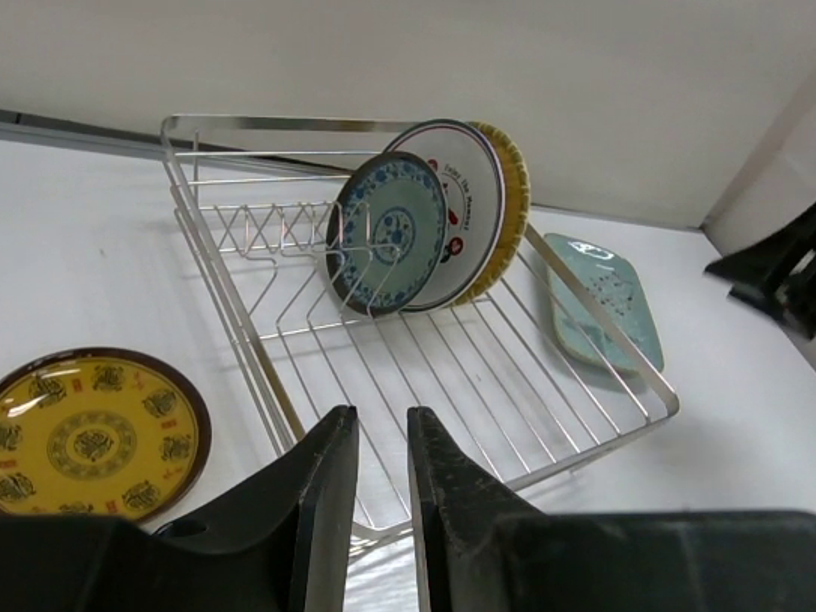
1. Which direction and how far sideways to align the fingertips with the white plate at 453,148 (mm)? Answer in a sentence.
The lateral move that lines the hand up with the white plate at 453,148 is 53 mm right.
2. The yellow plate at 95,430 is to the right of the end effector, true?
nope
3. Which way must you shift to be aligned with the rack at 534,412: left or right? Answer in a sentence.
In this image, the rack at 534,412 sits on the gripper's right.
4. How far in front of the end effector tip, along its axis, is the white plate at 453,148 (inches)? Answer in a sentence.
The forward offset of the white plate at 453,148 from the gripper's fingertips along the approach axis is 15.5 in.
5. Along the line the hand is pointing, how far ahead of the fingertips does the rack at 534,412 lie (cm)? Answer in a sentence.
The forward offset of the rack at 534,412 from the gripper's fingertips along the approach axis is 23.1 cm.
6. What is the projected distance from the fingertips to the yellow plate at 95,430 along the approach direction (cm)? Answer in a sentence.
For the fingertips to be even with the yellow plate at 95,430, the arm must advance 13.5 cm.
